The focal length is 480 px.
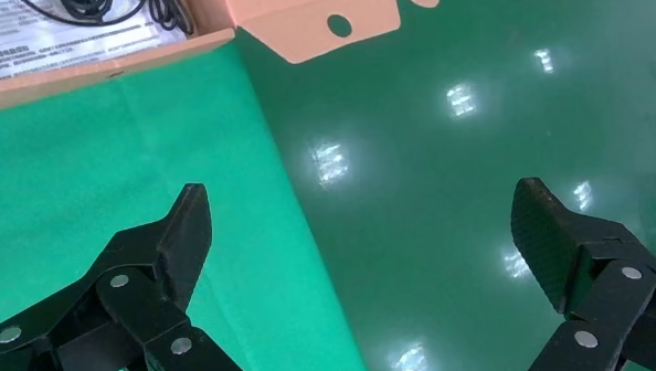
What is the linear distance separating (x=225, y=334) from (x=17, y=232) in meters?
0.17

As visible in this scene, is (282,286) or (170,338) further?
(282,286)

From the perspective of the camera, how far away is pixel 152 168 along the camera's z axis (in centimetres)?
37.5

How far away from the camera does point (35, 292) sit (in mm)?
320

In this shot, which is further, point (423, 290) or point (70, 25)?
point (423, 290)

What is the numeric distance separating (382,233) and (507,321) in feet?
0.82

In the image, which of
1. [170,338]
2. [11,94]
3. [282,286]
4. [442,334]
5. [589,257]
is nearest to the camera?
[170,338]

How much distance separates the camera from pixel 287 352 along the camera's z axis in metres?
0.43

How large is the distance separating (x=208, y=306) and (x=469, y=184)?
37.4 centimetres

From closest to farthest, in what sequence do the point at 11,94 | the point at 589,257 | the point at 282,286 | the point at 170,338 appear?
1. the point at 170,338
2. the point at 589,257
3. the point at 11,94
4. the point at 282,286

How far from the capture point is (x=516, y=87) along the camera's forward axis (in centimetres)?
71.2

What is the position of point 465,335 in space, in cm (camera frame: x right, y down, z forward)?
(16.5, 17.9, 58.1)

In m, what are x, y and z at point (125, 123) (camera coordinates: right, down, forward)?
(-0.154, -0.048, 0.365)

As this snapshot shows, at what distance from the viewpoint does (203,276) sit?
1.282 feet

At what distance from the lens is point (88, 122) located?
1.147 feet

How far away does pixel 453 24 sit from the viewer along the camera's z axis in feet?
2.07

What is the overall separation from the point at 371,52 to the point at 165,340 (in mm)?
488

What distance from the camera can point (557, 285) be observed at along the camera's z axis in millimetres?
123

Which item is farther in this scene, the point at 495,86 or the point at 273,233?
the point at 495,86

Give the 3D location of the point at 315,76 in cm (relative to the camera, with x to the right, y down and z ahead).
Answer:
(-1.3, -10.9, 48.1)

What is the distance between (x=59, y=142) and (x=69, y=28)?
0.09m

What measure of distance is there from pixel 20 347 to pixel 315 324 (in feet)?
1.25

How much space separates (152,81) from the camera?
14.99 inches
